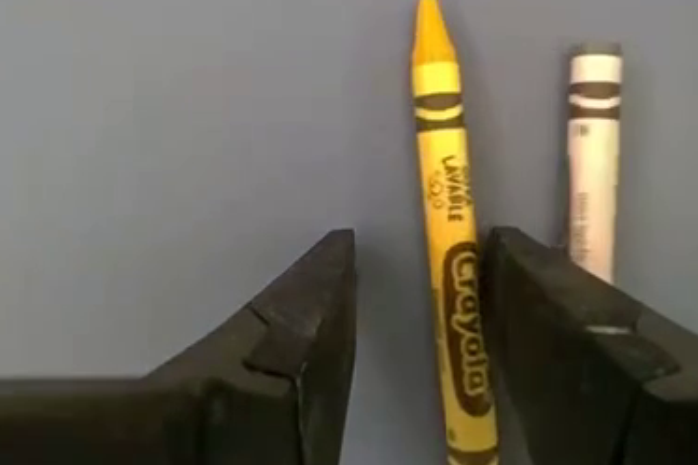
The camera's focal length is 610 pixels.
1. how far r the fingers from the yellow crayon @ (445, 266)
0.005 m
